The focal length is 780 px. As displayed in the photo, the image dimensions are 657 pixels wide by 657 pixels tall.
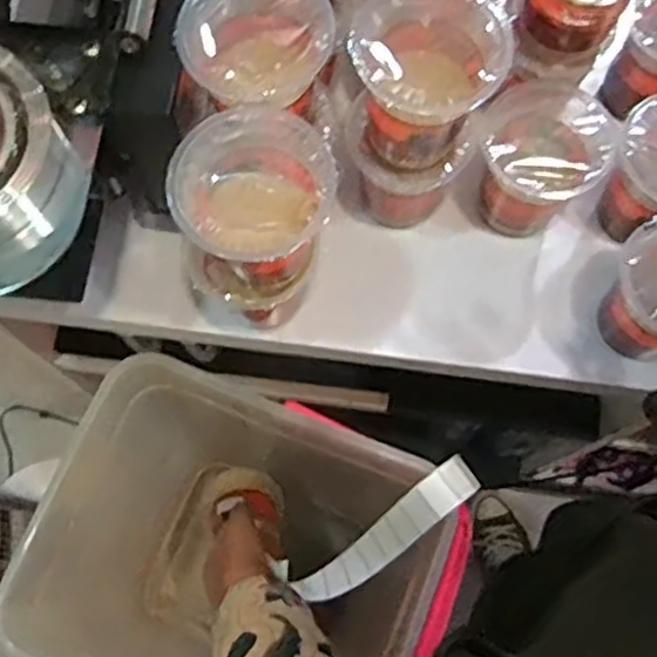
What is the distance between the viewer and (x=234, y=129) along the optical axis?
433 millimetres

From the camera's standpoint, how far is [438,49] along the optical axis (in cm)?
49.7

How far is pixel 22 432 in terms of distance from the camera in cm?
151.1

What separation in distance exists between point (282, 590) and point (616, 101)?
48.7 cm

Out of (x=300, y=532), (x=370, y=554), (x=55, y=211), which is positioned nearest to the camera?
(x=55, y=211)

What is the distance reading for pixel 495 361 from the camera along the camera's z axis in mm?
611

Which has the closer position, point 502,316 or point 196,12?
point 196,12

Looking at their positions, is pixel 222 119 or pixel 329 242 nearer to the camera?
pixel 222 119

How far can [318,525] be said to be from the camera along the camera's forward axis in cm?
97.0

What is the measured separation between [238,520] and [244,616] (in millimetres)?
138

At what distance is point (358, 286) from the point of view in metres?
0.627

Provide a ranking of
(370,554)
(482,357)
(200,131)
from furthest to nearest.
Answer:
(370,554) → (482,357) → (200,131)

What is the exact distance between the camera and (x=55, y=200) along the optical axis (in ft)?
1.648

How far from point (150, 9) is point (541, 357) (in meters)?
0.377

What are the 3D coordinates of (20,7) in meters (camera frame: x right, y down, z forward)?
(-0.194, -0.202, 0.483)

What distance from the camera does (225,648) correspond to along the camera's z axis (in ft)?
1.905

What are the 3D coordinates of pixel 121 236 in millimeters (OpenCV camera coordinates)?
(-168, -75, 622)

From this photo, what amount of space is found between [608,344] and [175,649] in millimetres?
668

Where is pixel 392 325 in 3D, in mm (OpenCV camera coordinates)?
(50, -2, 617)

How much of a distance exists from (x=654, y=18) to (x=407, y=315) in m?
0.307

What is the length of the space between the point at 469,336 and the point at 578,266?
0.100 metres

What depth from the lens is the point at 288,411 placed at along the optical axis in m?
0.642

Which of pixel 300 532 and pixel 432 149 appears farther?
pixel 300 532
